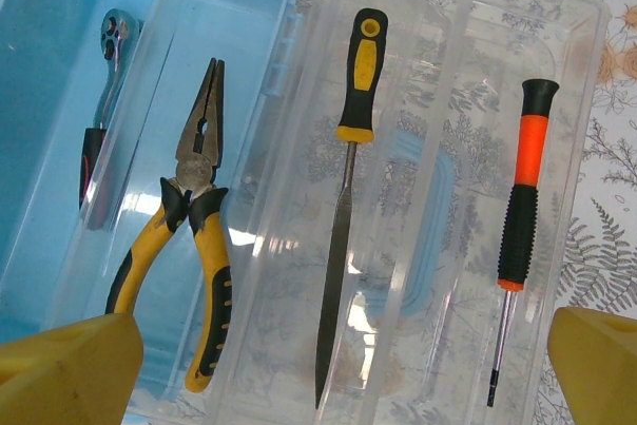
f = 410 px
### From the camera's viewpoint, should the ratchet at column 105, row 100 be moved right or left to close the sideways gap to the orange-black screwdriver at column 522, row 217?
right

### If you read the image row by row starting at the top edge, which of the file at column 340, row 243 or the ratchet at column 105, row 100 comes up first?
the ratchet

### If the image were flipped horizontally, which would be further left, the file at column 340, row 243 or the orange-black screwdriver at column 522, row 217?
the orange-black screwdriver

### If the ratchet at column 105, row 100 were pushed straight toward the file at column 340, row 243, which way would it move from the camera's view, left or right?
right

